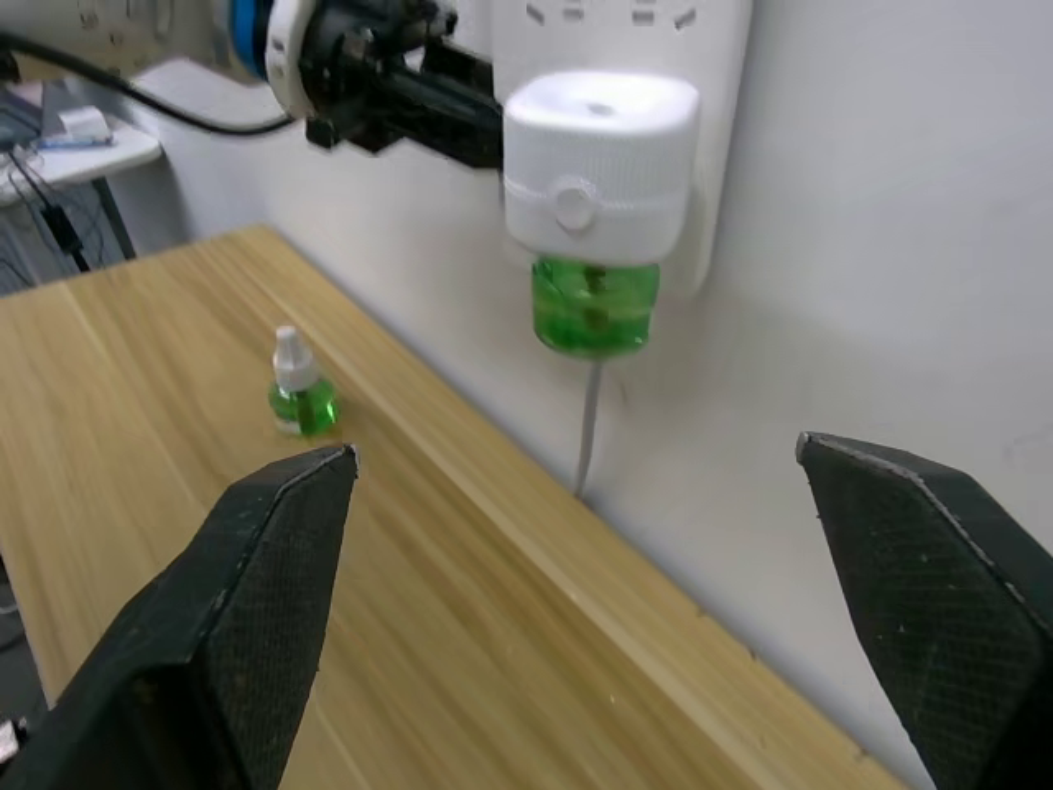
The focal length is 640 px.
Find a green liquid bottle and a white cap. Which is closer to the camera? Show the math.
Green liquid bottle: pixel (594, 311), depth ≈ 21.9 cm
White cap: pixel (298, 374), depth ≈ 42.4 cm
Comparison: 21.9 < 42.4
Answer: green liquid bottle
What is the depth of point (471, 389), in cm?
48.1
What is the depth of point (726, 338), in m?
0.278
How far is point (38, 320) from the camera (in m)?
0.537
